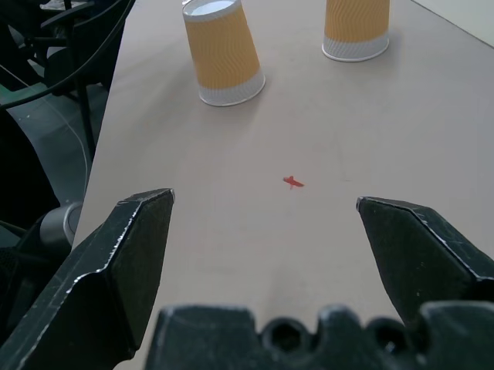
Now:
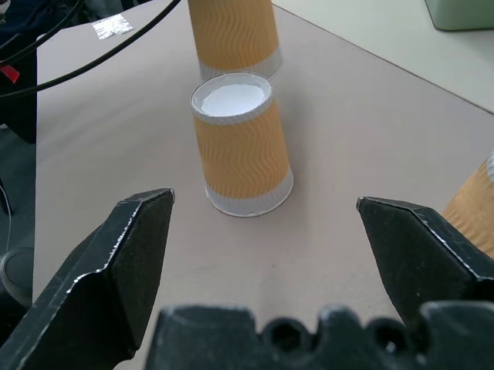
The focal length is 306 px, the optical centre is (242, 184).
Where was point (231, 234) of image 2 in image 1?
[267, 234]
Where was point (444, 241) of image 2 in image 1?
on the gripper
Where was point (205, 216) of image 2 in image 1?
[245, 209]
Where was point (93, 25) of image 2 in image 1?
out of view
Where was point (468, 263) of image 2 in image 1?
on the gripper
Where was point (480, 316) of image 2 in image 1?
on the gripper
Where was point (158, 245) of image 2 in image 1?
on the gripper
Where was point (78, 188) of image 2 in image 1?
[132, 156]
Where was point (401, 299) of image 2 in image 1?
on the gripper
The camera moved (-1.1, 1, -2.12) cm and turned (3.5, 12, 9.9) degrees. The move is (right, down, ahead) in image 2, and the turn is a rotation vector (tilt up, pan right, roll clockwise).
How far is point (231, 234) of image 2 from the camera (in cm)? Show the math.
Match in image 1: (267, 234)
Lens distortion: small
With the camera's turn undone = (267, 234) rotated by (-3.5, -12, -9.9) degrees = (213, 254)
Parallax in y = 254 - 234 = 20 px
Pixels from centre = 254 - 184 = 70 px
Depth = (focal length * move down - pixels from centre * move ahead) / parallax = (306 * 1 - 70 * (-2.12)) / 20 = (306 - (-148.4)) / 20 = 454.4 / 20 = 22.7 cm
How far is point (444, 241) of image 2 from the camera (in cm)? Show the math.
Match in image 1: it moves with the camera, so can't triangulate
Depth by eye ~ 6.5 cm
